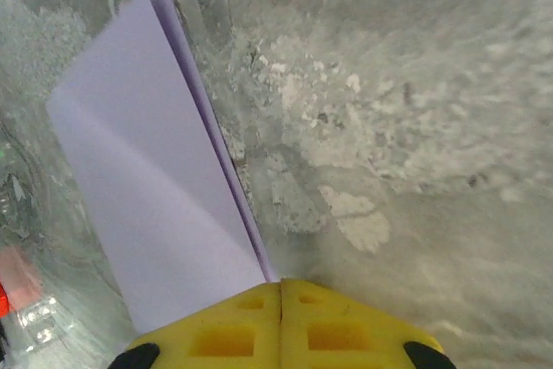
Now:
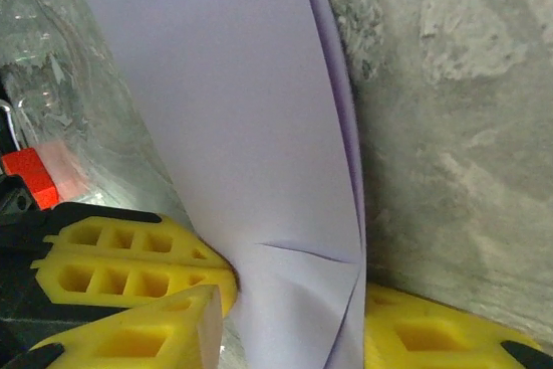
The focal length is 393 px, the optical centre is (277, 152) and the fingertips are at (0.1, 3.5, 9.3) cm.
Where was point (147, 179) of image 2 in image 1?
[98, 291]
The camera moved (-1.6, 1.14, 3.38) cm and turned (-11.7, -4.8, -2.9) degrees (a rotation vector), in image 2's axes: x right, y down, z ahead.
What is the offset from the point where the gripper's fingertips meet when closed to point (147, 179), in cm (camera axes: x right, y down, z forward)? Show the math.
Match in image 1: (98, 291)
Lens distortion: small
With the camera's turn undone = (98, 291) rotated by (11.7, 4.8, 2.9) degrees = (139, 195)
Disparity in y = 195 - 179 = 16 px
Pixels from centre = 195 - 152 = 43 px
Depth = (focal length * move down - pixels from centre * move ahead) / disparity = (393 * 1.14 - 43 * 3.38) / 16 = (448.02 - 145.34) / 16 = 302.68 / 16 = 18.9 cm
Right of the camera = (x - centre x) * depth / focal length = (147 - 277) * 18.9 / 393 = -6.3 cm
Down from the camera = (y - centre y) * depth / focal length = (179 - 152) * 18.9 / 393 = 1.3 cm
Offset = (right, down, depth) - fingertips = (-6.3, 1.3, 18.9) - (0.1, 3.5, 9.3) = (-6.4, -2.2, 9.6) cm
Between the fingers? no
